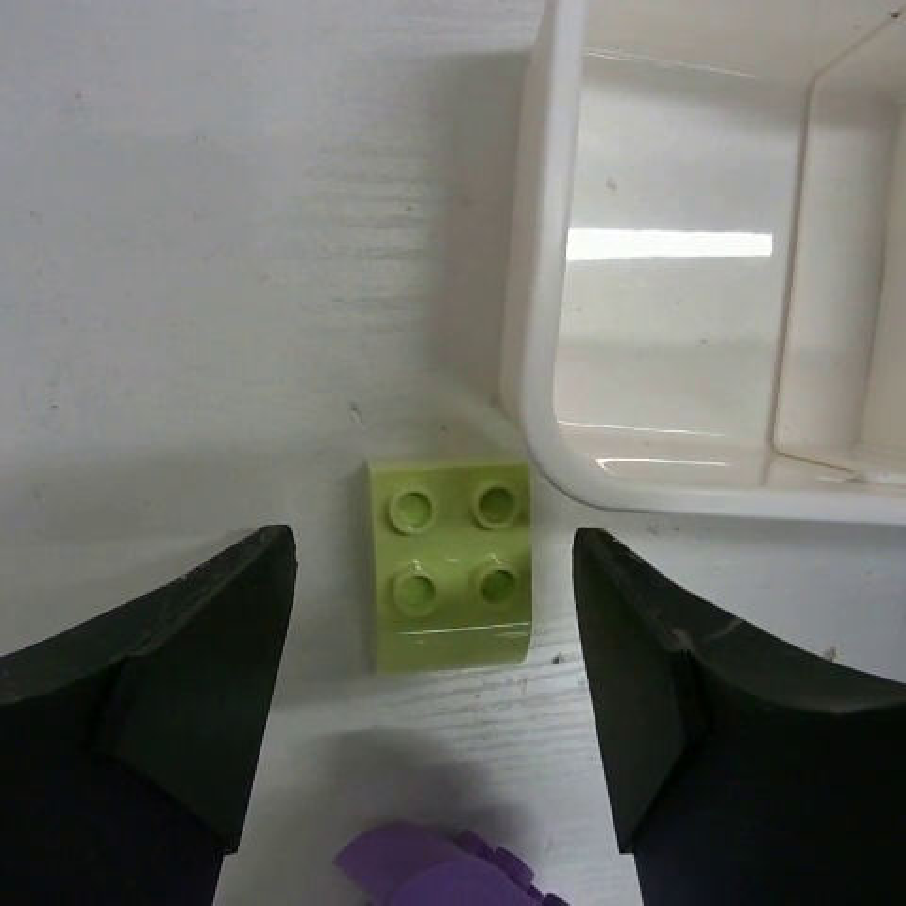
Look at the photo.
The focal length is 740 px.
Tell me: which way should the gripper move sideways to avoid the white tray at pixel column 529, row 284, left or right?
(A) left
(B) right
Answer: A
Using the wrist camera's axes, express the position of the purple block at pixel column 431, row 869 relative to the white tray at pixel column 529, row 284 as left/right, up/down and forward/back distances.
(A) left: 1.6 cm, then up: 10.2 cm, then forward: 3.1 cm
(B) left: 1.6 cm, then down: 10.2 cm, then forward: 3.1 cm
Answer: B
